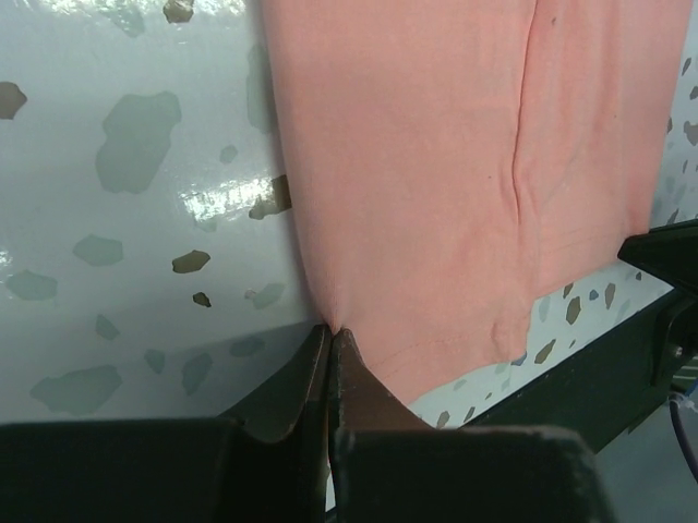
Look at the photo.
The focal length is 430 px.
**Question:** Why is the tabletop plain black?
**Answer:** It isn't plain black; it's a pale surface with scattered brown and grey-green flecks.

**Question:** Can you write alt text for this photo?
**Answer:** Dark gripper jaws pinch the edge of a salmon-pink cloth garment on a glossy speckled table.

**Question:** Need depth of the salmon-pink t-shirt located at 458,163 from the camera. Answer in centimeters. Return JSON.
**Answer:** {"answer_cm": 15.5}

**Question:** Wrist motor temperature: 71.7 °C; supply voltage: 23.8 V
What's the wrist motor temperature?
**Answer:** 71.7 °C

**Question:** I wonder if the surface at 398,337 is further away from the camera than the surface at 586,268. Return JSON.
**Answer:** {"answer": false}

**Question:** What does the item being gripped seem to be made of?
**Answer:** It seems to be made of soft, thin fabric.

